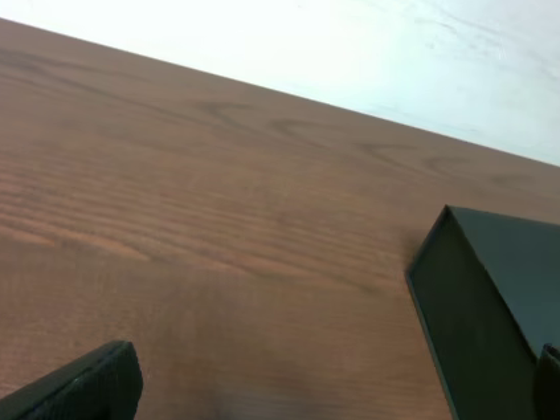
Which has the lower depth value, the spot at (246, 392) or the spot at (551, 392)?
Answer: The spot at (551, 392)
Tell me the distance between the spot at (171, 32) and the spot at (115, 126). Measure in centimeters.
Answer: 19.4 cm
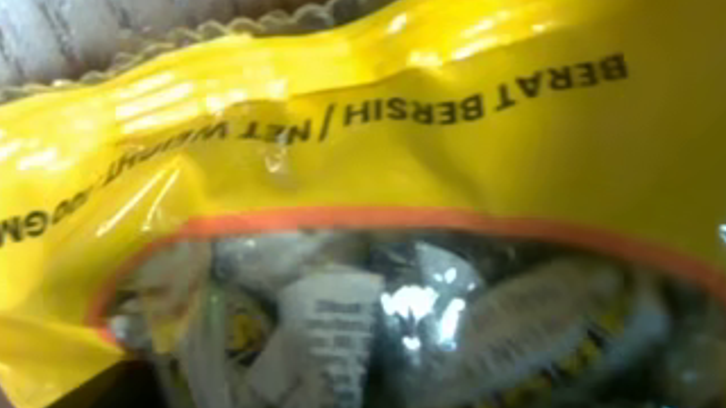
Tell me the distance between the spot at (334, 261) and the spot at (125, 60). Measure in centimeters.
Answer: 3.4 cm
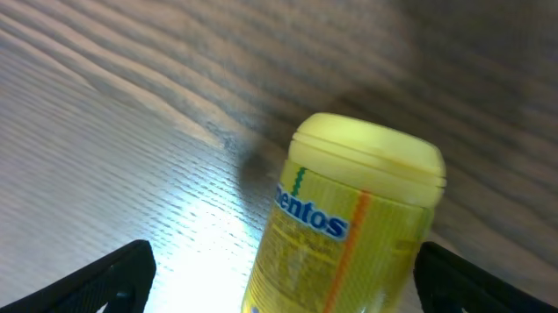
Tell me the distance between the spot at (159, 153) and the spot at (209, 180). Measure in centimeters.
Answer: 3.0 cm
